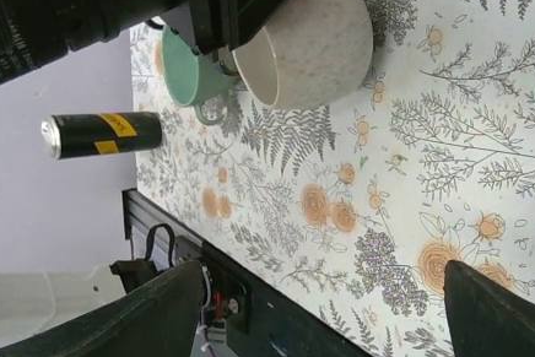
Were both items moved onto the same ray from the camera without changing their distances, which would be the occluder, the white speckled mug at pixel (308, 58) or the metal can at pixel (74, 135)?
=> the white speckled mug
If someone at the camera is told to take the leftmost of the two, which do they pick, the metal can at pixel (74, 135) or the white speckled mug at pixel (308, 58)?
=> the metal can
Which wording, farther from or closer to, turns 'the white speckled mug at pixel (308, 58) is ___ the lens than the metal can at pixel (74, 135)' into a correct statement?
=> closer to
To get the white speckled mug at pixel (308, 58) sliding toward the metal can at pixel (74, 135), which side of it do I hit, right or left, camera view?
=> right
